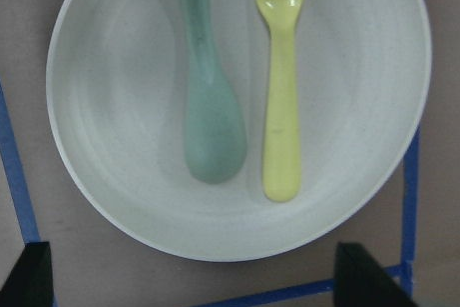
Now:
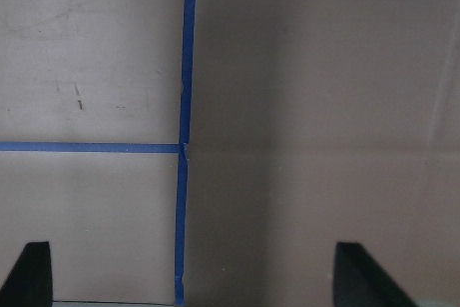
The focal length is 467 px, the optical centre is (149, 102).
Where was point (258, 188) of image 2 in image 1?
out of view
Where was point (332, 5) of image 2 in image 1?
out of view
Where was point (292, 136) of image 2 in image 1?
out of view
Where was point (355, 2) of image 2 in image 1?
out of view
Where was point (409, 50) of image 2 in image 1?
out of view
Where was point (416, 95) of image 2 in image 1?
out of view
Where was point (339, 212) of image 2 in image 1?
out of view
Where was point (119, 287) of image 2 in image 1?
out of view
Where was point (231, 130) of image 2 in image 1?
out of view
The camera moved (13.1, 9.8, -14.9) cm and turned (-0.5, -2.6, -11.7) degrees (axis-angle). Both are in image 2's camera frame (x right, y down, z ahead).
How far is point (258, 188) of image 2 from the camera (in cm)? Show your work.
Match in image 1: out of view, so can't triangulate
Depth by eye ≈ 47.7 cm
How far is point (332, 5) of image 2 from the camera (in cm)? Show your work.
Match in image 1: out of view, so can't triangulate
Depth by eye ≈ 41.5 cm
